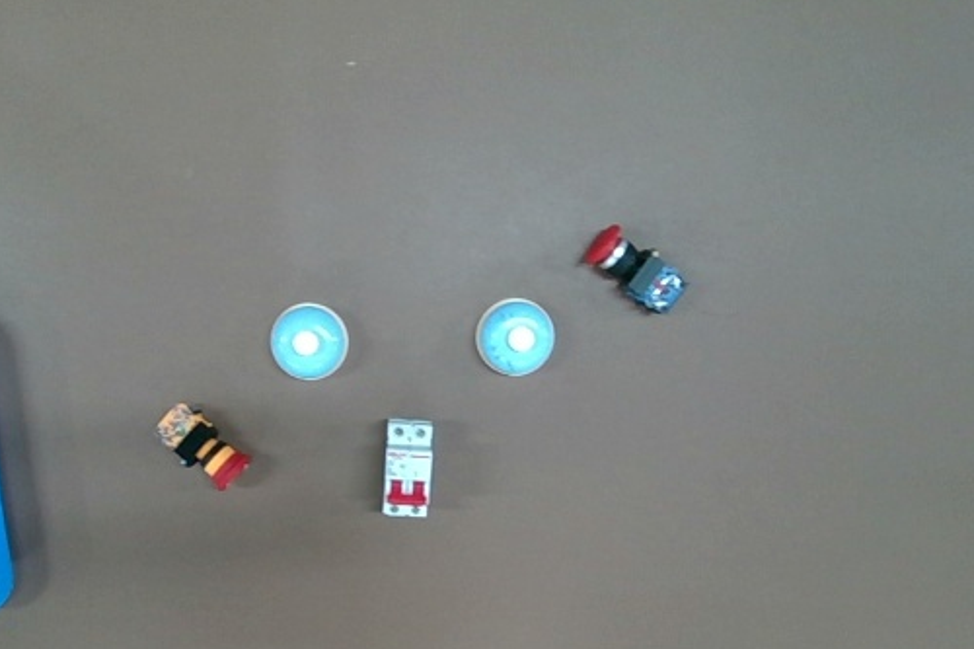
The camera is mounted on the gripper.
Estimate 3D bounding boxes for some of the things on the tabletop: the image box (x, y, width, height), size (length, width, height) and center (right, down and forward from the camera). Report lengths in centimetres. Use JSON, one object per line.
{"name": "white circuit breaker", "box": [382, 419, 52, 99], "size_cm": [7.1, 3.5, 6.6], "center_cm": [-6.4, 11.2, 60.7]}
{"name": "blue round disc", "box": [475, 298, 80, 78], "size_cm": [5.8, 5.8, 4.2], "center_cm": [2.1, 0.9, 62.5]}
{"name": "orange black toy figure", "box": [156, 403, 95, 88], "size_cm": [7.7, 3.8, 3.5], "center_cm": [-23.5, 9.8, 60.4]}

